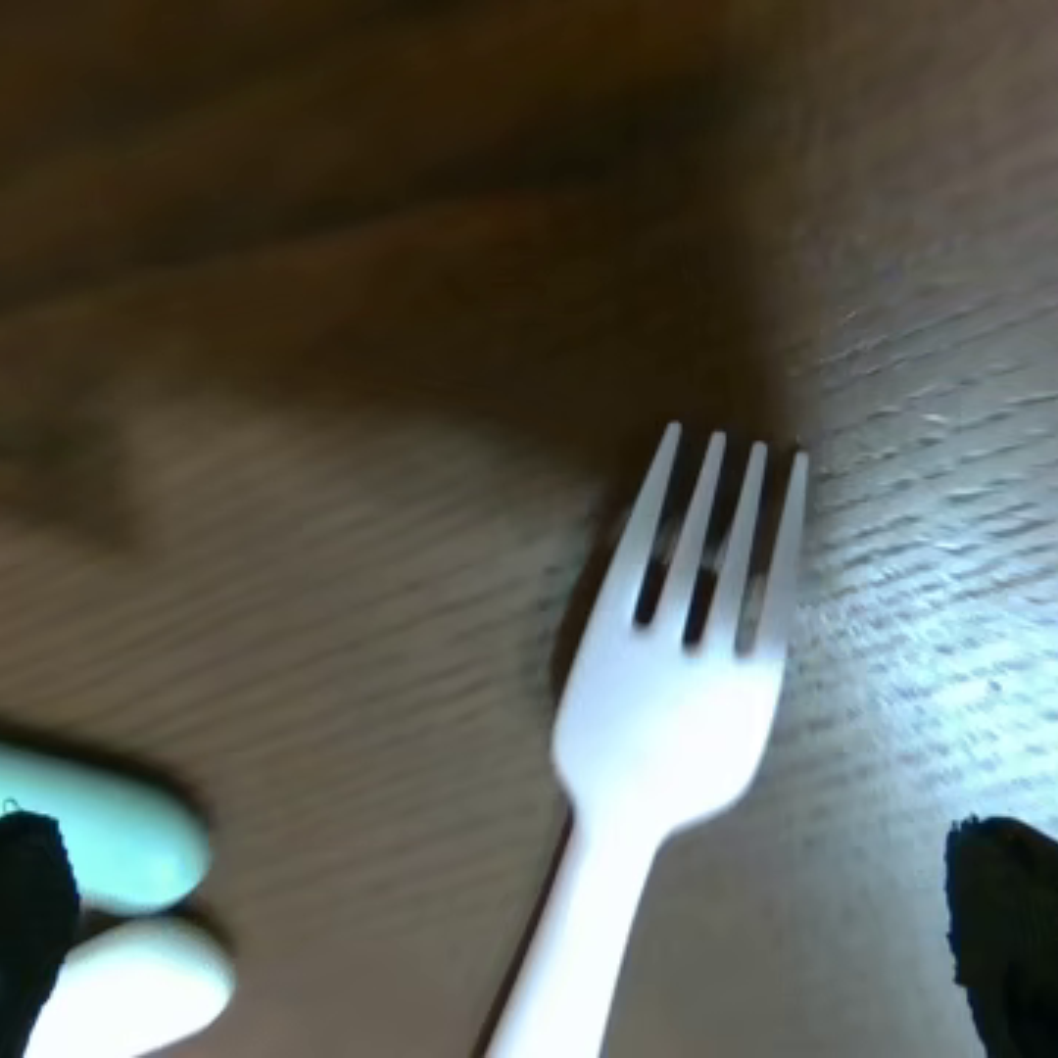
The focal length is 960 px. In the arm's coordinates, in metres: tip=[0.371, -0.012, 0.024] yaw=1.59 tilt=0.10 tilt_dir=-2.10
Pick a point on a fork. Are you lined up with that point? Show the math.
Fork: at (671, 700)
Going straight down, the gripper lands at: (516, 680)
Gap right in the picture ≈ 0.019 m
Gap up in the picture ≈ 0.005 m, ignoring height (the point only appears below the landing spot because of the viewpoint)
Picture right, in the arm's axes = (cos(yaw), sin(yaw)) = (cos(1.59), sin(1.59)) = (-0.019, 1.000)
Picture up, in the arm's axes = (-sin(yaw), cos(yaw)) = (-1.000, -0.019)
Move = gap right * picture right + gap up * picture up = 0.019 * (-0.019, 1.000) + 0.005 * (-1.000, -0.019) = (-0.005, 0.019) m
New position = tip + move = (0.371, -0.012) + (-0.005, 0.019) = (0.366, 0.007) m
Distance to move = sqrt((-0.005)^2 + 0.019^2) = 0.01965 m
Lined up (within 0.02 m)? 0.01965 < 0.02, so yes
